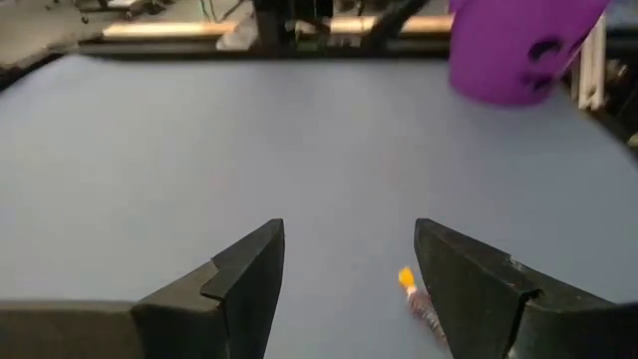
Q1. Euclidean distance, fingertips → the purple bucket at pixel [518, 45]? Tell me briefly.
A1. 295 mm in a straight line.

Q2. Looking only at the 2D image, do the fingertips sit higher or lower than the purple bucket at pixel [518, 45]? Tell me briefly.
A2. The fingertips are lower in the 2D image.

